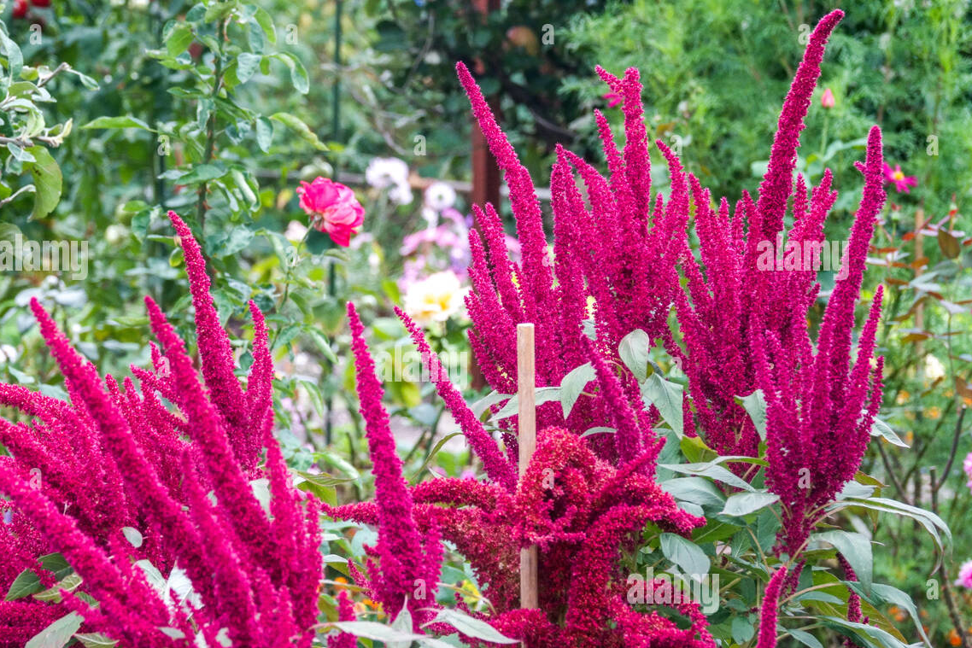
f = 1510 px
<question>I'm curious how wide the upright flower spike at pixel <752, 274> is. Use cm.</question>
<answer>13.7 cm or so.</answer>
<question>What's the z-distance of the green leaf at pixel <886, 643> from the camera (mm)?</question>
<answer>I'd estimate 1518 mm.</answer>
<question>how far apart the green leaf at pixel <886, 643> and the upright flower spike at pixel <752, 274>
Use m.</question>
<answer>Best guess: 0.395 m.</answer>
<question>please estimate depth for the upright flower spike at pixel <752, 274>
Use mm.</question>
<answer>Its depth is about 1524 mm.</answer>
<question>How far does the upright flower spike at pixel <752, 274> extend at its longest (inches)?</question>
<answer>18.1 in or so.</answer>
